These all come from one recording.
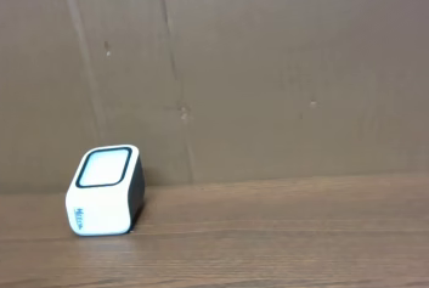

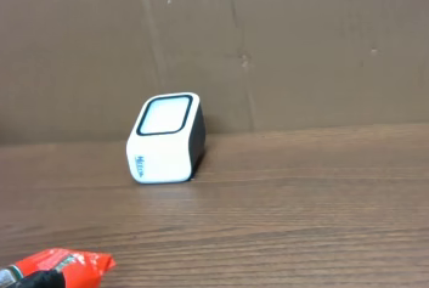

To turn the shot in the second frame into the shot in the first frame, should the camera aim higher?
yes
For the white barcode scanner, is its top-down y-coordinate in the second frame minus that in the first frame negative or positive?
negative
